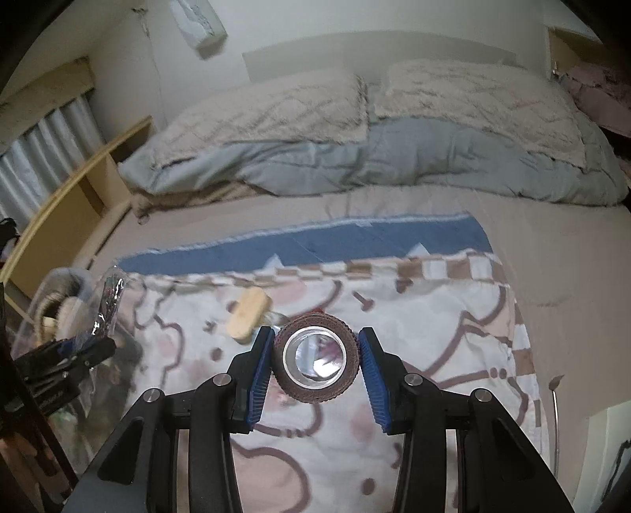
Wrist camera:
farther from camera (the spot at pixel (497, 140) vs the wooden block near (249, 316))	the spot at pixel (497, 140)
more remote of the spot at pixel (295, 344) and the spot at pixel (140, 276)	the spot at pixel (140, 276)
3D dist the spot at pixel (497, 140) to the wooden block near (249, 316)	27.2 inches
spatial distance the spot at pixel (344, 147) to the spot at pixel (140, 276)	22.6 inches
